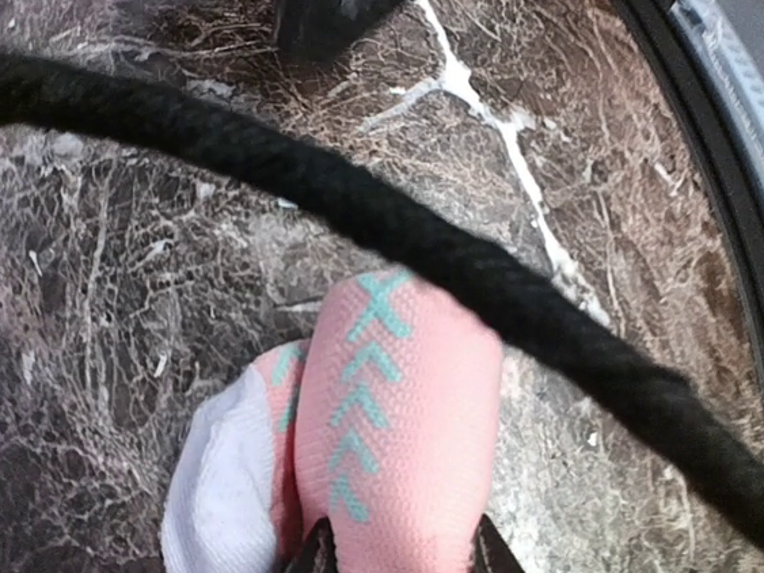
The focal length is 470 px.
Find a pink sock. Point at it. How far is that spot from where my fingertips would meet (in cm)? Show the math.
Where the fingertips would meet: at (404, 537), depth: about 9.2 cm
Pink sock: at (396, 424), depth: about 8.1 cm
Ahead = object depth - fingertip depth = 8.1 - 9.2 = -1.1 cm
Right of the fingertips: about -0.2 cm
Down from the fingertips: about -3.0 cm
Straight-line distance = sqrt(ahead^2 + right^2 + down^2) = sqrt((-1.1)^2 + (-0.2)^2 + (-3.0)^2) = 3.2 cm
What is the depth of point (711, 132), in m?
0.19
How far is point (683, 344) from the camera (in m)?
0.15
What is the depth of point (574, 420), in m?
0.13
